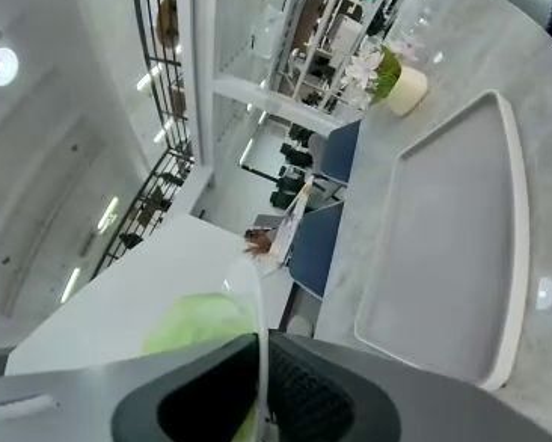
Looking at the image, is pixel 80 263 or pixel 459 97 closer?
pixel 459 97

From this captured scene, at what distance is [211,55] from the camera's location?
2.77m

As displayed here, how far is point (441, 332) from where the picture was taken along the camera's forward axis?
24.0 centimetres

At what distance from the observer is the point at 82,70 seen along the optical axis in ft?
10.81

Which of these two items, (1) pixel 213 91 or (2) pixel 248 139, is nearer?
(1) pixel 213 91

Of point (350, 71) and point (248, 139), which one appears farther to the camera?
point (248, 139)

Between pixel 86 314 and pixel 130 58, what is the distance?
487.3 cm

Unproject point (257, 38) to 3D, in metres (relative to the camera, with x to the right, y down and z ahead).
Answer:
(-0.211, -2.274, 2.413)

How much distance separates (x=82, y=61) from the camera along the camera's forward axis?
10.232 ft

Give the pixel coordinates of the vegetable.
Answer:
[196, 323]

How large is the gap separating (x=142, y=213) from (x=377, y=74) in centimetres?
562.6

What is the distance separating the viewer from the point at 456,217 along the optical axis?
28.6 centimetres

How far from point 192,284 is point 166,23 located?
13.062ft

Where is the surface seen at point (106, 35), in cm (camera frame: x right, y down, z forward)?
(-305.6, -344.5, 288.6)

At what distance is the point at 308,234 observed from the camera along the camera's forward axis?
2.958ft

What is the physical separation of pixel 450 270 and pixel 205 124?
15.290 ft

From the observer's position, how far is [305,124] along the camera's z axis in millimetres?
3410

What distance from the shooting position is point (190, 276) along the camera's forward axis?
3024 millimetres
